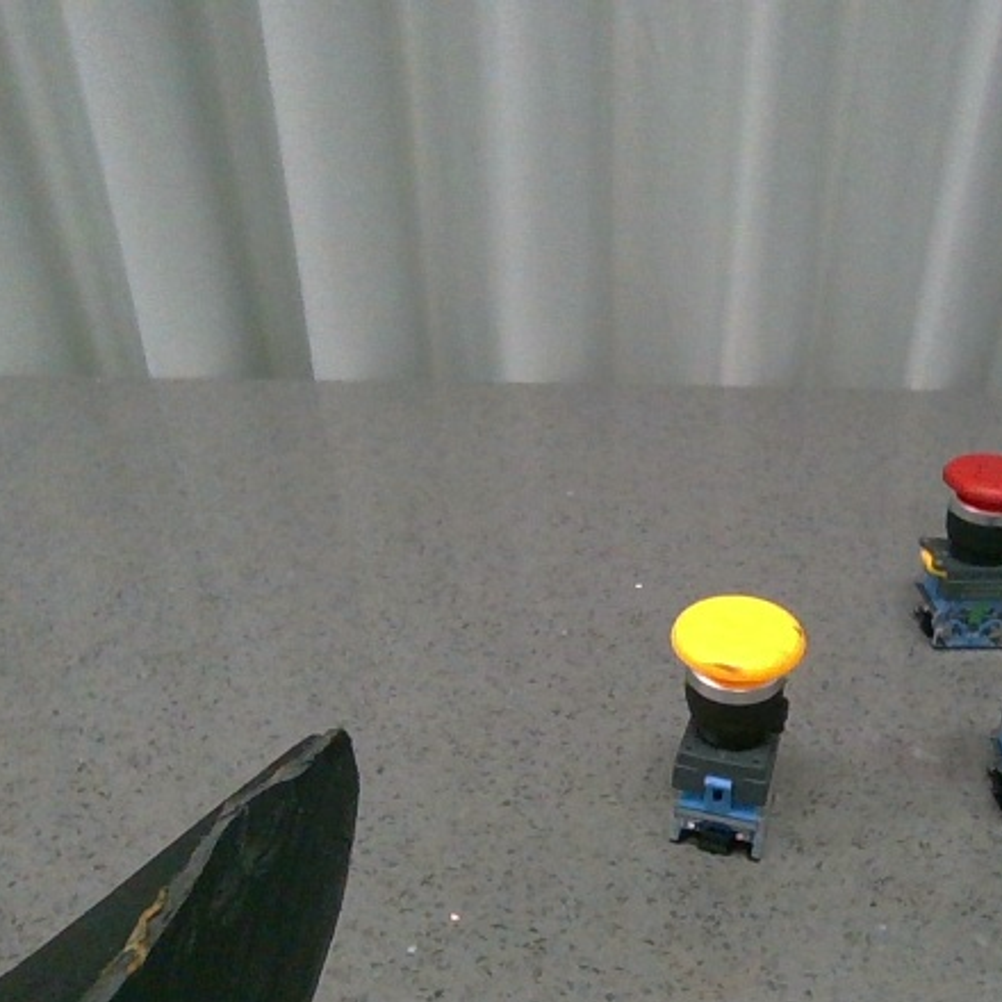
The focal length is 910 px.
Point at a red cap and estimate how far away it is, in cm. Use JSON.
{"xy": [994, 483], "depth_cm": 35.4}
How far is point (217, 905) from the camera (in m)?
0.071
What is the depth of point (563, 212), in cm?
63.3
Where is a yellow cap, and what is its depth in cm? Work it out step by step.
Location: (741, 643)
Opposite edges: (672, 642), (805, 642)
Span in pixels = 805 - 672 = 133 px
Physical span: about 3.8 cm
Depth = focal length * physical span / span in pixels = 910 * 3.8 / 133 = 26.0 cm
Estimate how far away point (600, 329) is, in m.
0.680
